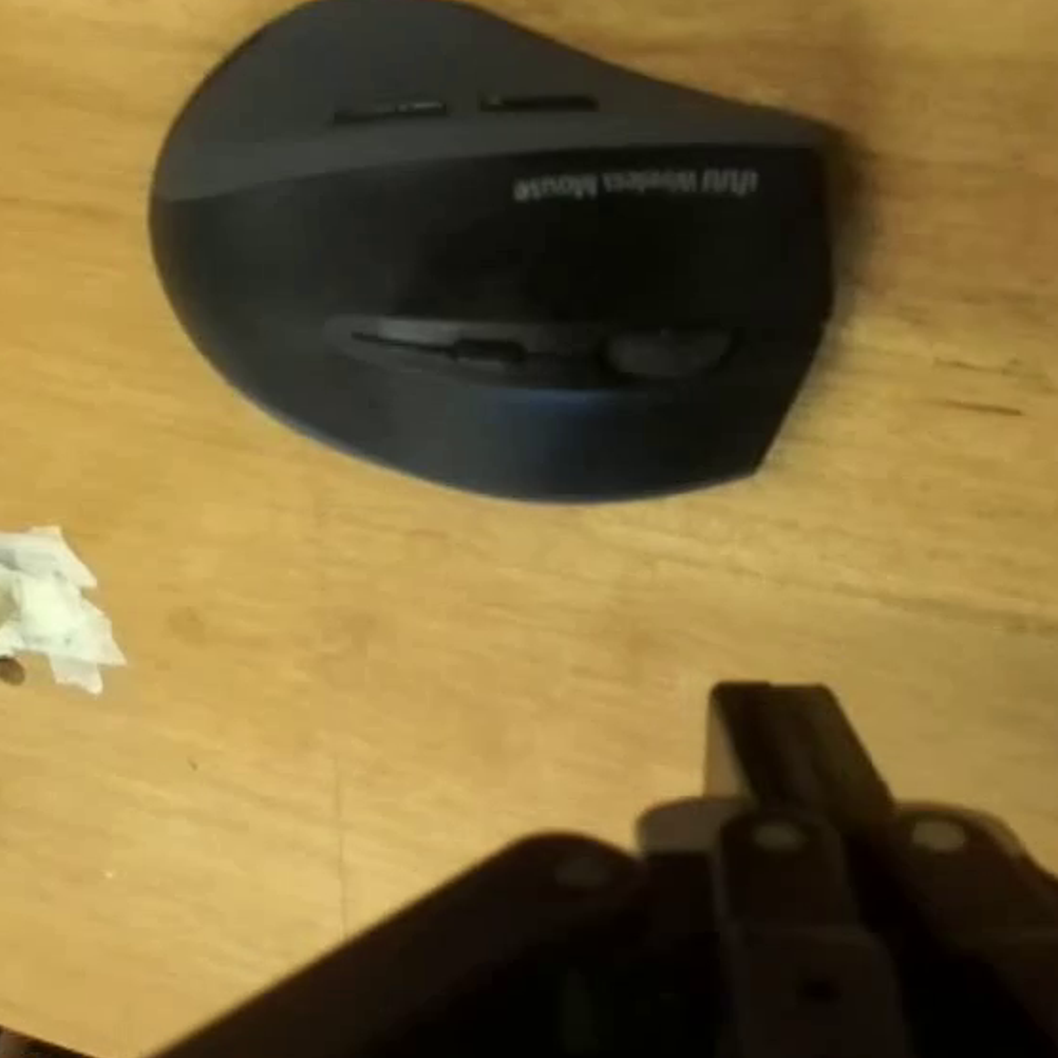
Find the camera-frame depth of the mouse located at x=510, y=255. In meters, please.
0.174 m
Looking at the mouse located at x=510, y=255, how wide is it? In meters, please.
0.061 m
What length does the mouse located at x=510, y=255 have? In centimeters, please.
9.5 cm
